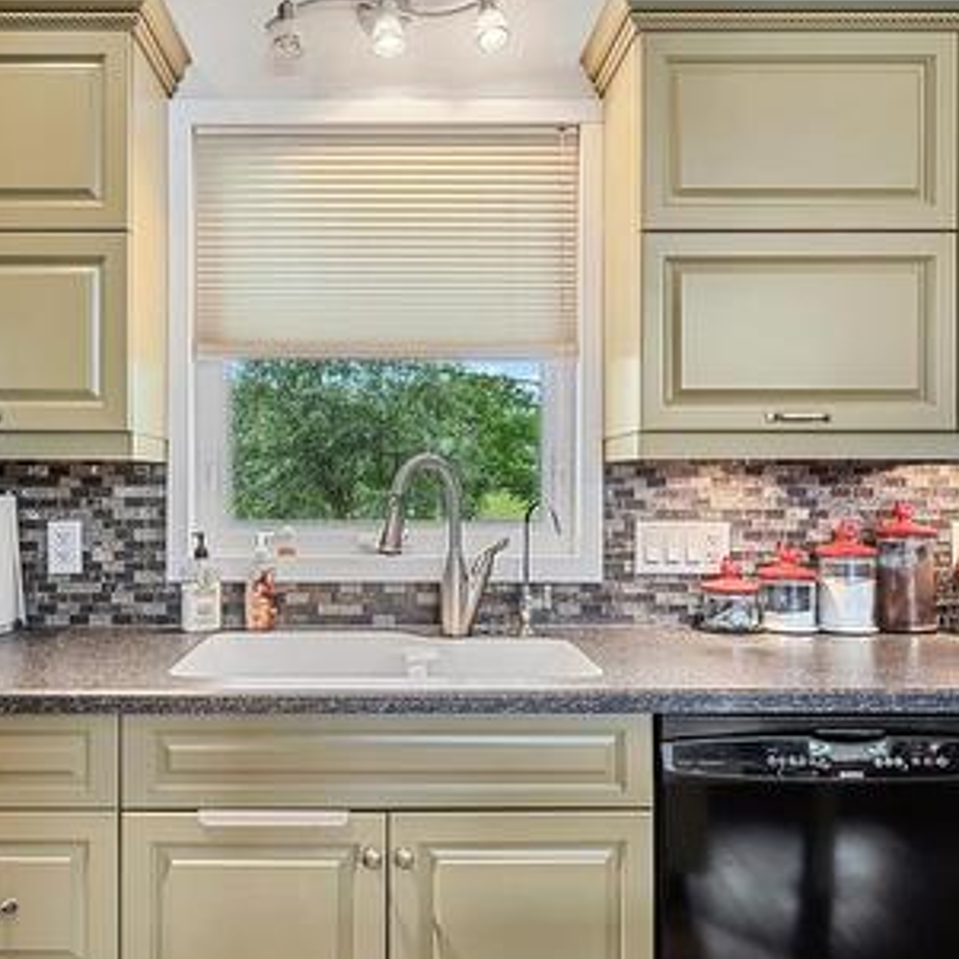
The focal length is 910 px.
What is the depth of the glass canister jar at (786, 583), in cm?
206.8
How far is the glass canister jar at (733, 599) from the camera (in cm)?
209.8
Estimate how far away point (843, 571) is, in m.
2.076
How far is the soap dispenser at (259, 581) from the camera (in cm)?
216.8
